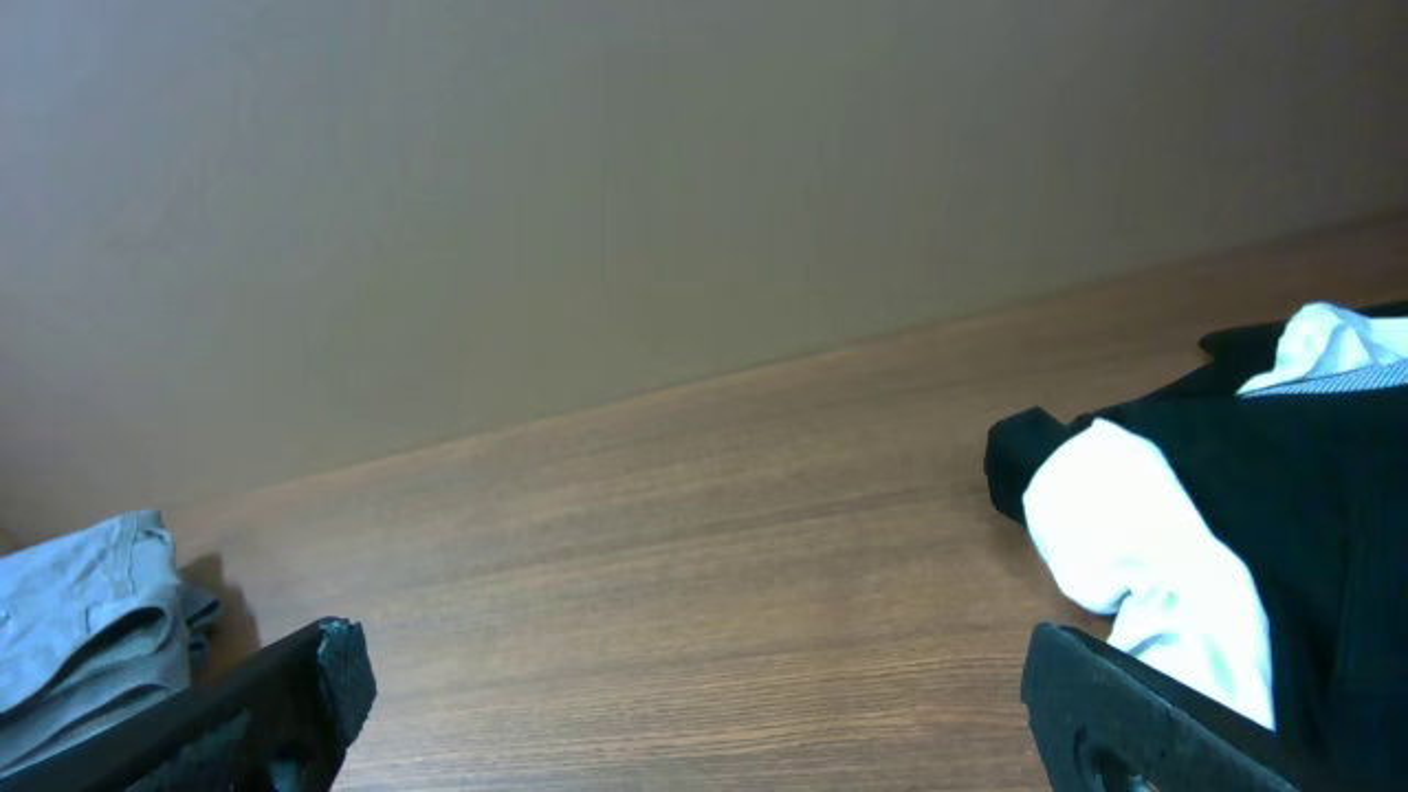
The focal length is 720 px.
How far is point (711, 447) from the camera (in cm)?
53.4
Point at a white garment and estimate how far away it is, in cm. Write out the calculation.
Location: (1140, 564)
Edge pixels: (1113, 626), (1223, 545)
Size in the image = sqrt((1223 - 1113)^2 + (626 - 545)^2) = 137 px
Real size ≈ 5.3 cm
Depth = focal length * real size / size in the image = 720 * 5.3 / 137 = 27.9 cm
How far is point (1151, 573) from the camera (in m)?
0.275
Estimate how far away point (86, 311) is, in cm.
68.3
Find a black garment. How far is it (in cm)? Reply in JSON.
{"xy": [1288, 463], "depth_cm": 32.0}
